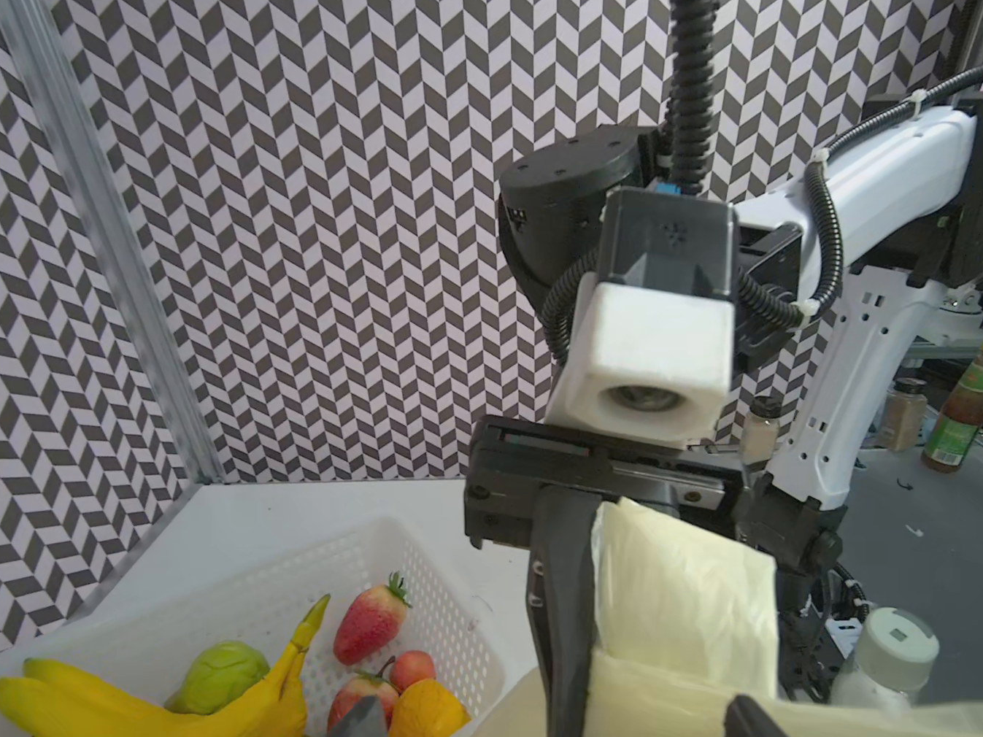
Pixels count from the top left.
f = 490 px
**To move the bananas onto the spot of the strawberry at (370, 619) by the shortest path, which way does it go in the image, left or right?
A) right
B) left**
A

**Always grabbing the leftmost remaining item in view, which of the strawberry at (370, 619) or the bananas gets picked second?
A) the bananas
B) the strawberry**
B

